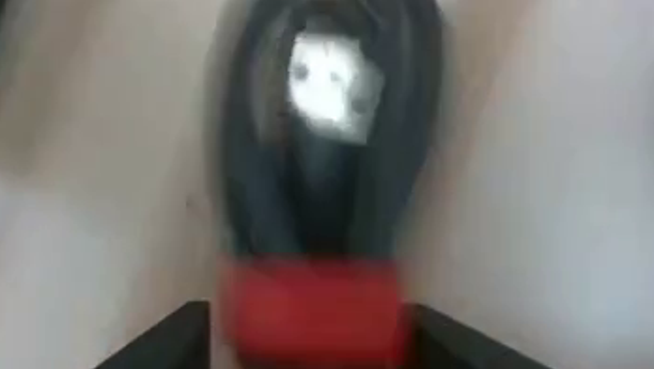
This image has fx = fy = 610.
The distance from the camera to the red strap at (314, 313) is nine centimetres.
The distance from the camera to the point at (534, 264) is eleven centimetres.
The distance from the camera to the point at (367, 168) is ten centimetres.
